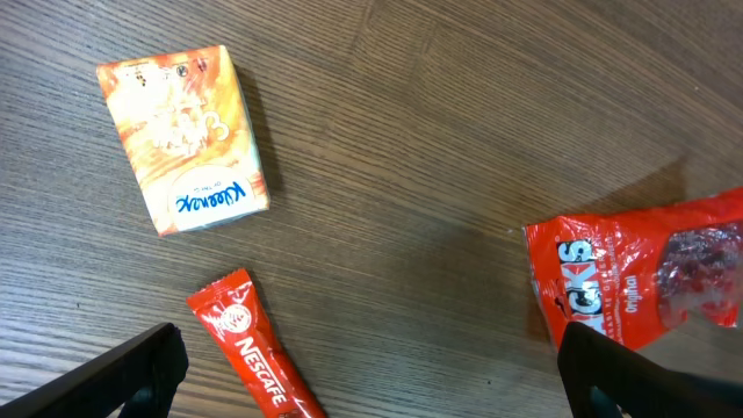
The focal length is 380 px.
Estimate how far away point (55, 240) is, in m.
0.178
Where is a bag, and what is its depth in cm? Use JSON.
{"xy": [635, 266], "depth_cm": 22.8}
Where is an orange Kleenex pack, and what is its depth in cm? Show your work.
Position in the image: (171, 93)
Endpoints: (161, 55), (211, 224)
Size in the image = sqrt((211 - 161)^2 + (224 - 55)^2) = 176 px
Actual size: about 7.3 cm
Depth = focal length * actual size / size in the image = 380 * 7.3 / 176 = 15.8 cm
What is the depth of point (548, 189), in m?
0.246
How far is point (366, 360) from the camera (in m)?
0.233
